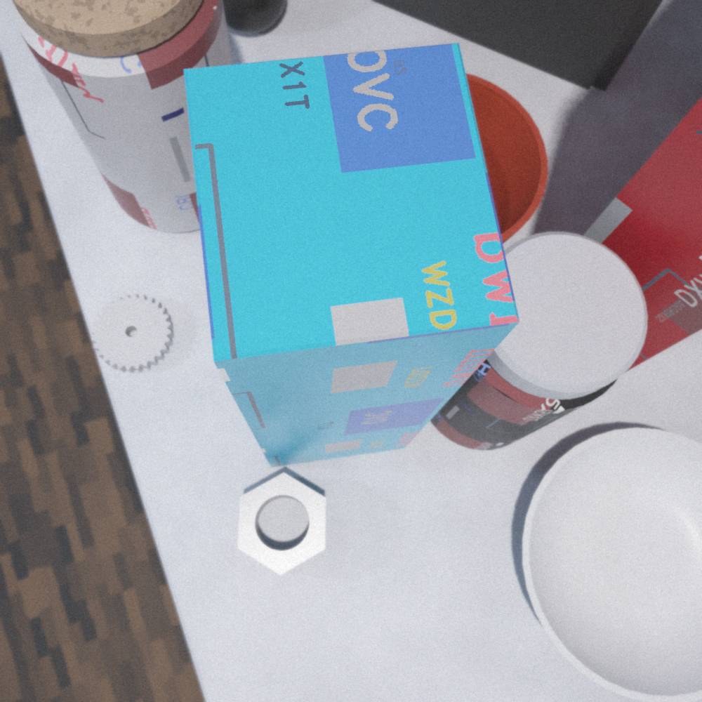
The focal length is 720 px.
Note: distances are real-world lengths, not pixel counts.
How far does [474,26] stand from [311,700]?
14.19 inches

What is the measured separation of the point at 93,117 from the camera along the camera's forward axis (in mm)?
277

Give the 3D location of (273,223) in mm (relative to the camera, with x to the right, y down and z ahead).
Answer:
(-17, -28, 158)

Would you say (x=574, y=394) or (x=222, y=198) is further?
(x=574, y=394)

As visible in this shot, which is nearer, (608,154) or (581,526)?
(581,526)

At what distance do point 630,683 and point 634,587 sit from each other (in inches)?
1.78

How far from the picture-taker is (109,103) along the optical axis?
26.4 cm

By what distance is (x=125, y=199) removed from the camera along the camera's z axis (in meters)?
0.349

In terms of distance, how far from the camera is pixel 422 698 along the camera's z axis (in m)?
0.325

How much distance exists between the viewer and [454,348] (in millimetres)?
170

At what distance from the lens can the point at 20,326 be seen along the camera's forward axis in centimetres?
117.3

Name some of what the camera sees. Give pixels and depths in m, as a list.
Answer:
- nut [255,509]: 0.323 m
- box [345,244]: 0.157 m

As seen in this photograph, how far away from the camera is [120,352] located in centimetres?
35.2

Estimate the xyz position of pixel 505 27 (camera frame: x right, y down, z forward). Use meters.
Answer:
(0.085, -0.178, 0.398)

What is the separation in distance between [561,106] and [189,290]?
23.3 cm

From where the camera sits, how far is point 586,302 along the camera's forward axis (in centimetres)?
23.8

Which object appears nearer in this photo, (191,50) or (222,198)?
(222,198)

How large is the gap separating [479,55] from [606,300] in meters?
0.235
